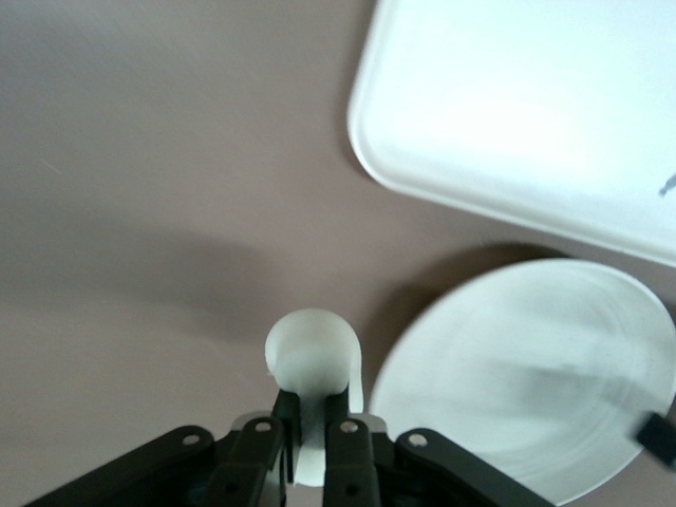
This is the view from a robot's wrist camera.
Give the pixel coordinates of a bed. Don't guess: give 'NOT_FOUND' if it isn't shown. NOT_FOUND
Find a plate and give the pixel. Don't guess: give 'NOT_FOUND' if it isn't shown. (528,380)
what depth is the spot at (60,248) at
In centimetres, please. Approx. 22.0 centimetres.
